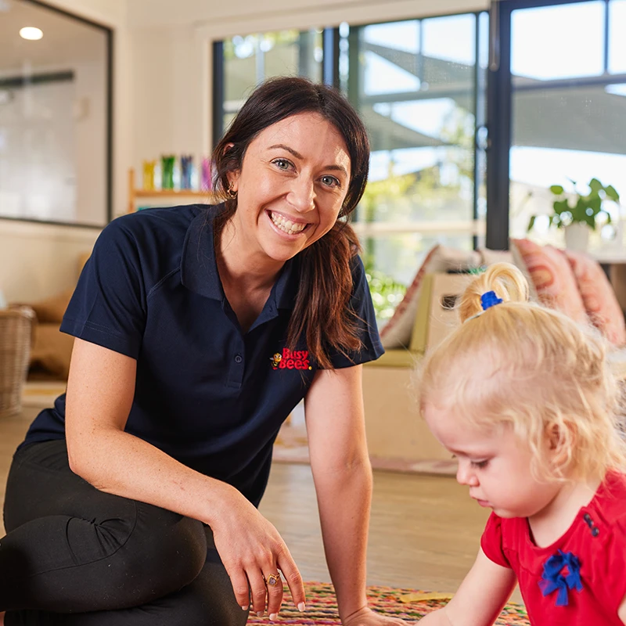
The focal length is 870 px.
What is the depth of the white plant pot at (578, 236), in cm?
464.8
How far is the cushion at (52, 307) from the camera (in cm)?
509.4
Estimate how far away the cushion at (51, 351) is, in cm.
492.2
